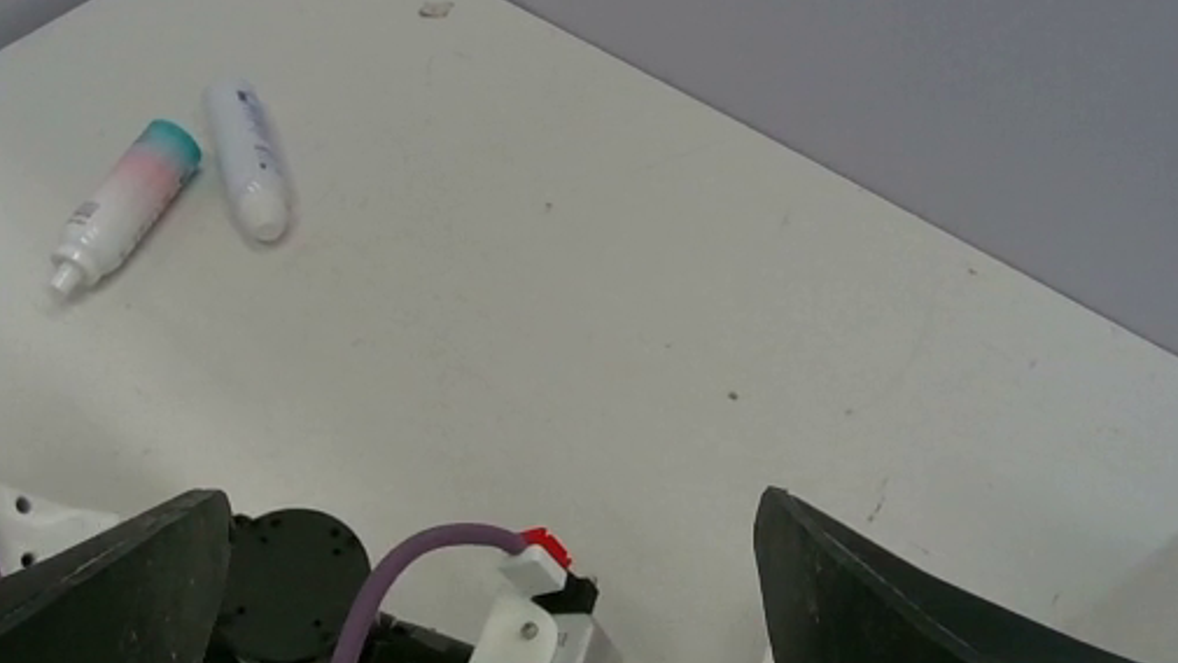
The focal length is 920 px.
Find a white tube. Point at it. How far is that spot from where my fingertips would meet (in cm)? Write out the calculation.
Where the fingertips would meet: at (491, 514), depth: about 14.9 cm
White tube: at (253, 162), depth: about 66.4 cm
Forward = object depth - fingertip depth = 66.4 - 14.9 = 51.5 cm
Right of the fingertips: about -19.6 cm
Down from the fingertips: about -19.9 cm
Straight-line distance = sqrt(forward^2 + right^2 + down^2) = sqrt(51.5^2 + (-19.6)^2 + (-19.9)^2) = 58.6 cm
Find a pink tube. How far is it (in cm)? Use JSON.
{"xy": [124, 201], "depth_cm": 64.8}
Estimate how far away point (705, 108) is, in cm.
73.7
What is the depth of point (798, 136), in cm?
70.1
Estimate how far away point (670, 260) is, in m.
0.653
